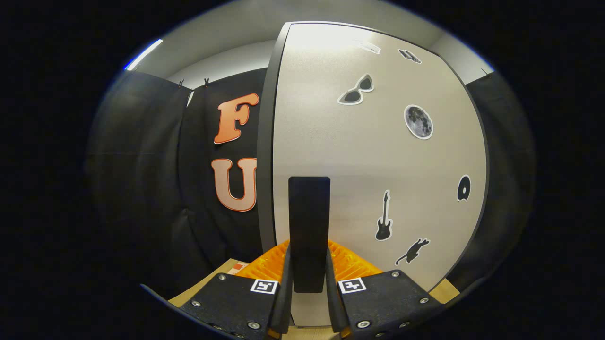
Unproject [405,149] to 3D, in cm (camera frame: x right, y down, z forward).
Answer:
(12.6, -3.9, 16.7)

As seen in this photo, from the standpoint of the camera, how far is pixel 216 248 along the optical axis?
2.443ft

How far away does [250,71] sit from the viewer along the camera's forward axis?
71.8cm

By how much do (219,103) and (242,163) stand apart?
476 mm

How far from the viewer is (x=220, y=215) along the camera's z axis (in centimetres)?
74.7

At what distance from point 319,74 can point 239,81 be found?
86.5 cm

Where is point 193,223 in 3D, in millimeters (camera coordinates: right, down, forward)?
(-703, 337, 728)

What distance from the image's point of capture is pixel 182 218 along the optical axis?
2.247 feet

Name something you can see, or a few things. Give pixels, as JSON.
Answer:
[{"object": "tall black bar handle", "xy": [309, 226]}, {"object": "black cloth wall", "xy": [156, 189]}]

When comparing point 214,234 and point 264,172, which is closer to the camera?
point 264,172

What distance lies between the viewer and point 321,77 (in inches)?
6.96

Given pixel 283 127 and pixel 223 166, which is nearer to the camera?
pixel 283 127

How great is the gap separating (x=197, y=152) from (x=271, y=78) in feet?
2.64

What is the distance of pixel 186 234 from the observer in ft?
2.23

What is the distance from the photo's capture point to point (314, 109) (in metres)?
0.18

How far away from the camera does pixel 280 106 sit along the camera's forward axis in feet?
0.60

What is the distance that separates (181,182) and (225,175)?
0.34m

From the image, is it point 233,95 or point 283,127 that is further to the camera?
point 233,95
